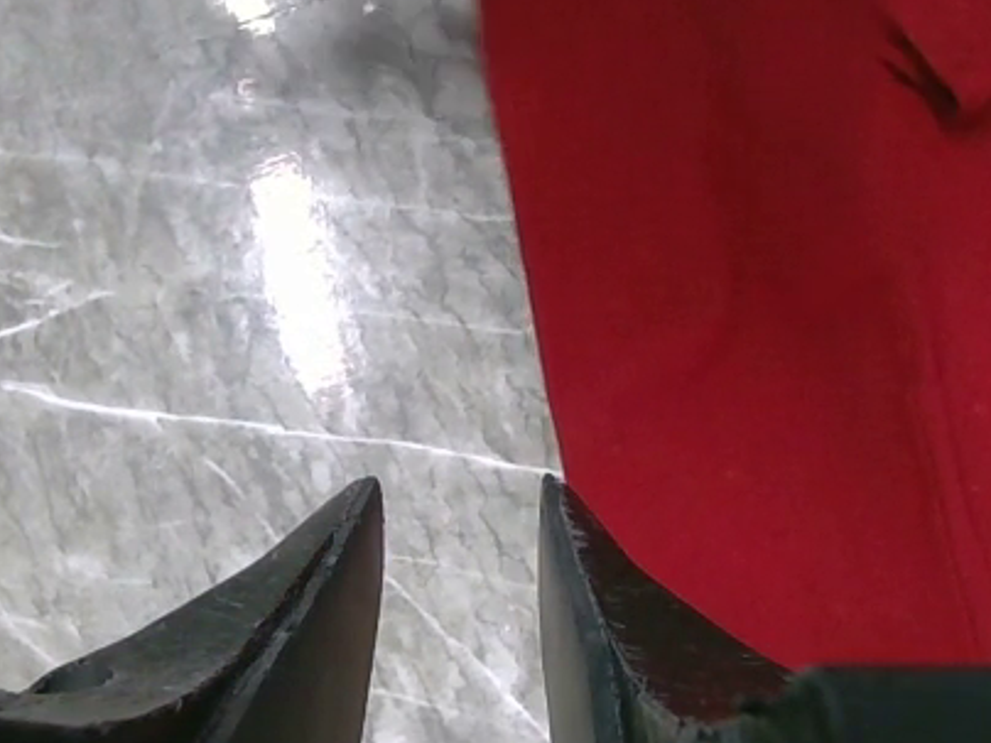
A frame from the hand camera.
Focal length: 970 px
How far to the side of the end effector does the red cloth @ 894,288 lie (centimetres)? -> right 11.9 centimetres
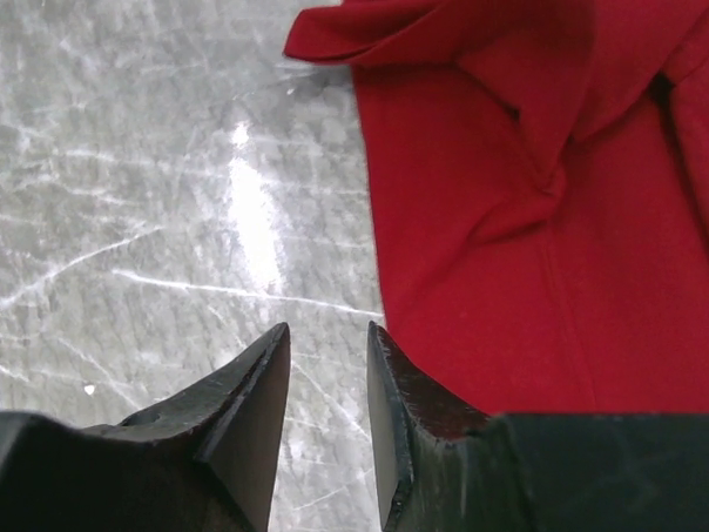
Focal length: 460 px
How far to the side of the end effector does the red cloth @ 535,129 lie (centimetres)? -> right 11.6 centimetres
